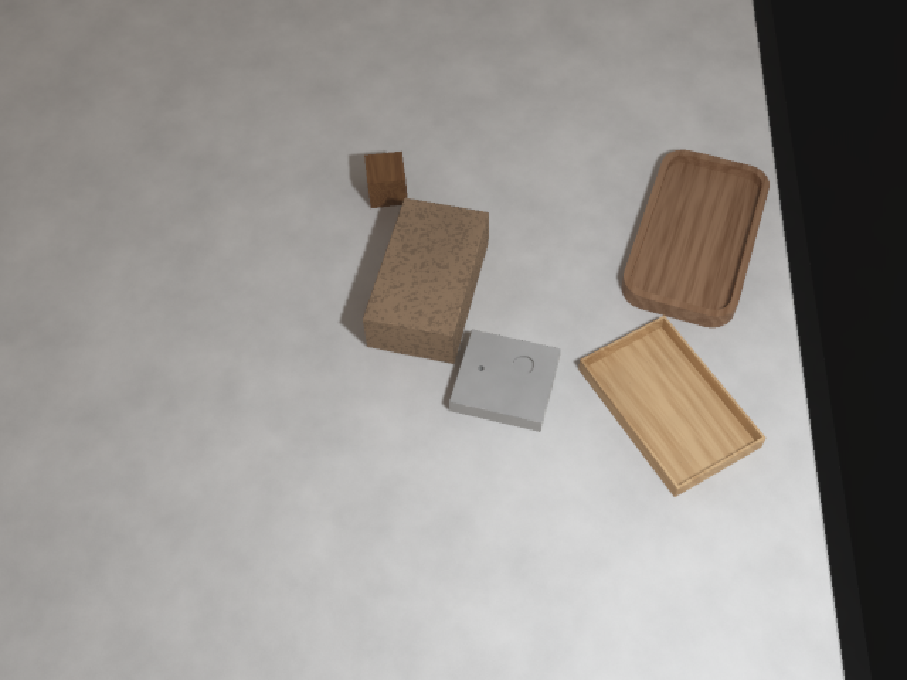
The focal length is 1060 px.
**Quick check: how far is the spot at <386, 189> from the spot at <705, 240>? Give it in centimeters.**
about 29.1cm

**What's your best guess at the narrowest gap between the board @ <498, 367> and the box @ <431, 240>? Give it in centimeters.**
about 0.8cm

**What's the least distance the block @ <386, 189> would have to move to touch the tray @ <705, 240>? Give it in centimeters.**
about 21.1cm

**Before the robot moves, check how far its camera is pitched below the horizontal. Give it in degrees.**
about 58 degrees

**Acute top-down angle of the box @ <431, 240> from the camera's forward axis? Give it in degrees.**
about 16 degrees

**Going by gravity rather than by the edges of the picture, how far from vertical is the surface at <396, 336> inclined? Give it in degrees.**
about 0 degrees

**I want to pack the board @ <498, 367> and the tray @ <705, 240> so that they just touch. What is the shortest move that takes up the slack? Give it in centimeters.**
about 8.4cm

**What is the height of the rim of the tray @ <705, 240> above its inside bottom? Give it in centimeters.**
about 1.1cm

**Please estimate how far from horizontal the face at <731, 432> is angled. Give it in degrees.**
about 0 degrees

